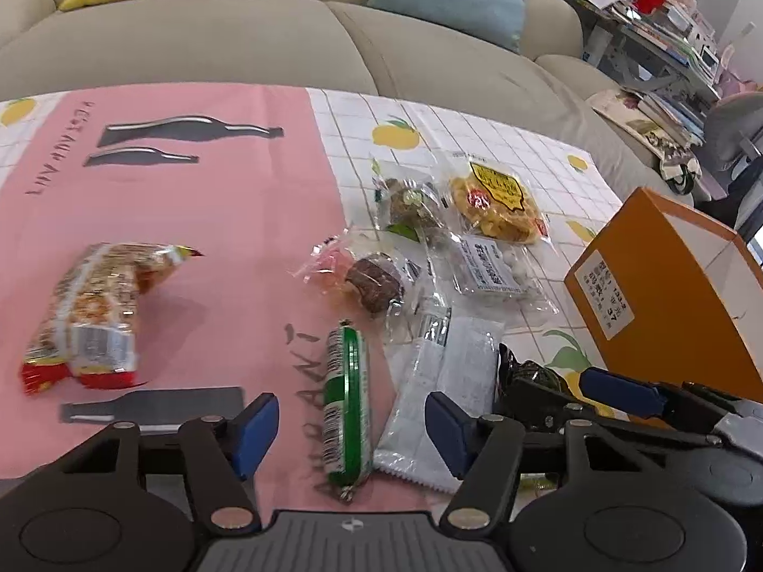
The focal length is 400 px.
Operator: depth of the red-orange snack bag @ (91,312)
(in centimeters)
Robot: About 15.2 centimeters.
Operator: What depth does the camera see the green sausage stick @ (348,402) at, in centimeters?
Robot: Around 18.5 centimeters.
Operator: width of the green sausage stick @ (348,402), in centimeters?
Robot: Probably around 2.2 centimeters.
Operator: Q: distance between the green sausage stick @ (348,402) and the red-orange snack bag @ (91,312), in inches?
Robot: roughly 5.0 inches
